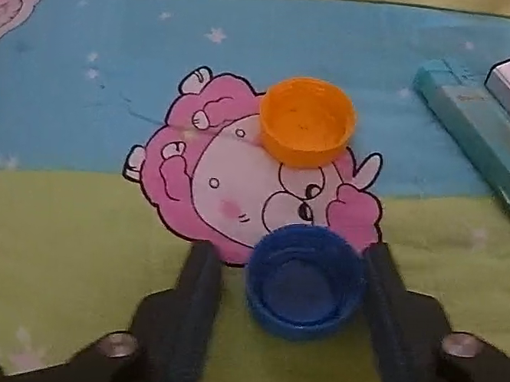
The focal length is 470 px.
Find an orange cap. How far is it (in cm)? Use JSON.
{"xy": [309, 116], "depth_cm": 15.2}
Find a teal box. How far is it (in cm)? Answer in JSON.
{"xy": [454, 93], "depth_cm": 16.0}
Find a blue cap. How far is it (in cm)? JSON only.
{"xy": [304, 286], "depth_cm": 11.9}
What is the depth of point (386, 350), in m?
0.085
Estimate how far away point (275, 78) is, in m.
0.172
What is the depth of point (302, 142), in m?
0.148
